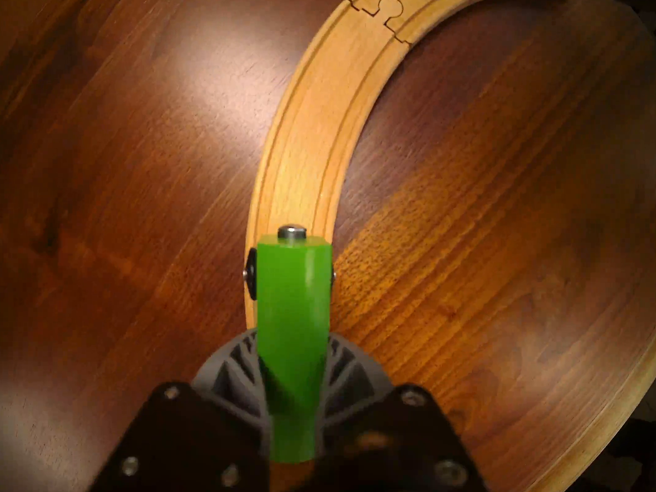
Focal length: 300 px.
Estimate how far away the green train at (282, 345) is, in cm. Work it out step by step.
True size ≈ 2.5 cm
Edge pixels: (256, 345), (327, 345)
Size in the image = 327 - 256 = 71 px
Distance = focal length · true size / size in the image = 300 · 2.5 / 71 = 10.6 cm
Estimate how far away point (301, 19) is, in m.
0.141
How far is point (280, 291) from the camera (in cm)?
10.2
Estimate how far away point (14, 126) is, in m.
0.150
